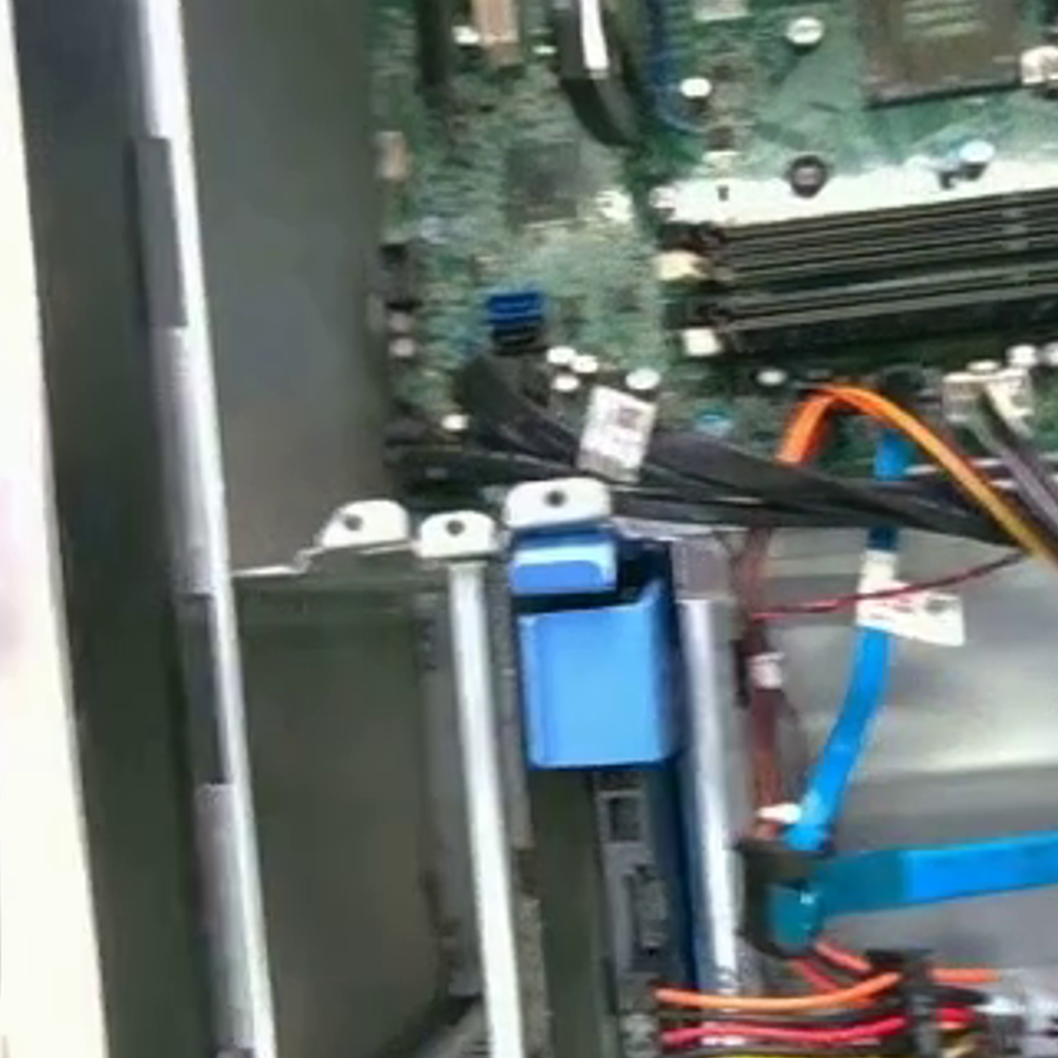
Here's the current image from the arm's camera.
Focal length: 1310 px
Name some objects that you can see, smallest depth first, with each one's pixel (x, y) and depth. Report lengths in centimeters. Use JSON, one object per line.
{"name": "blue plastic latch", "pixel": [575, 561], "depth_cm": 21.2}
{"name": "metal drive bracket", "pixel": [571, 502], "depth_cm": 21.7}
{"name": "blue plastic latch", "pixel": [598, 687], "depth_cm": 21.9}
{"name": "blue cable", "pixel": [842, 753], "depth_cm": 30.2}

